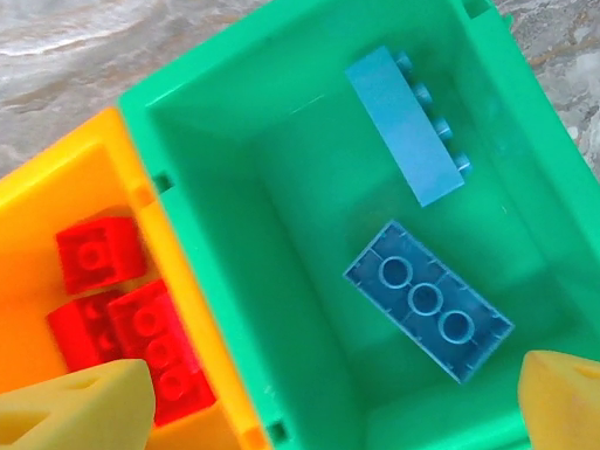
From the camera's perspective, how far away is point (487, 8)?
0.12 meters

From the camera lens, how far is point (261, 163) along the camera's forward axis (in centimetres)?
22.4

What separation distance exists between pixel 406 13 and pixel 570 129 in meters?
0.09

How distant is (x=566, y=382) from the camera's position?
0.244 ft

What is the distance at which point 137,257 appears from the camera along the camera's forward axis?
23.8 centimetres

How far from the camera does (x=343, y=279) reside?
0.708 ft

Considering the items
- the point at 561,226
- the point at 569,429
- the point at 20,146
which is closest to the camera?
the point at 569,429

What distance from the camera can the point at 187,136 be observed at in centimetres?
17.0

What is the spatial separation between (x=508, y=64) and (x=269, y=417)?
0.419 feet

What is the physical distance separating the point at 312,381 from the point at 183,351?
72 mm

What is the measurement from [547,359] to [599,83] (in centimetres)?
15.3

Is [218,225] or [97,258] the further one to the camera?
[97,258]

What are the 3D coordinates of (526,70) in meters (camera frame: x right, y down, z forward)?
(0.063, -0.043, 0.120)

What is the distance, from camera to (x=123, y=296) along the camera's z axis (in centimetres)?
22.4

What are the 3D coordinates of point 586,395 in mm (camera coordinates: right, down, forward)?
(45, 27, 69)

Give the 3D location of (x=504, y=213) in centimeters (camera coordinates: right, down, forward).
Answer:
(8.9, -0.5, 19.3)

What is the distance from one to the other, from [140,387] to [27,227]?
146 mm

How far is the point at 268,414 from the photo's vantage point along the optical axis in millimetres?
147

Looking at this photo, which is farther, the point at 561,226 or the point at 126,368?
the point at 561,226

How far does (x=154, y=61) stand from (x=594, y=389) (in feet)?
0.79

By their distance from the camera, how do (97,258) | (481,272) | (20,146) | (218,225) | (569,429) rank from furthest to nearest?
(20,146), (97,258), (481,272), (218,225), (569,429)

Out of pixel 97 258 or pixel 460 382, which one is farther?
pixel 97 258

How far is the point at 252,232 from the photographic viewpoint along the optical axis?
0.603 ft
